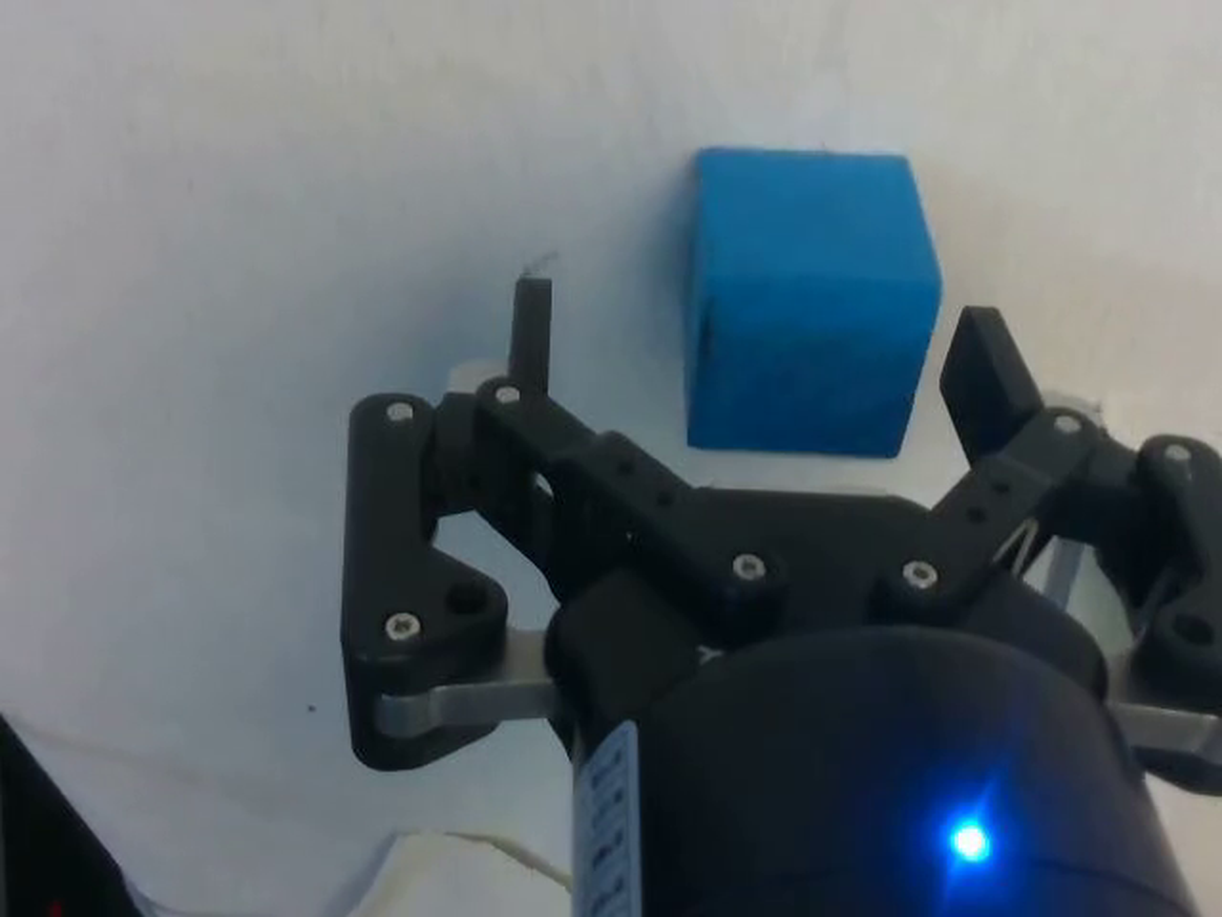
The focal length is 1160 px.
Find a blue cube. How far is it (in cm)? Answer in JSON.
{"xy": [816, 281], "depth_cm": 23.3}
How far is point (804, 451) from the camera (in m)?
0.264
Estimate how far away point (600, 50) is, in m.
0.254
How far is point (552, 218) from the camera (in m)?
0.283
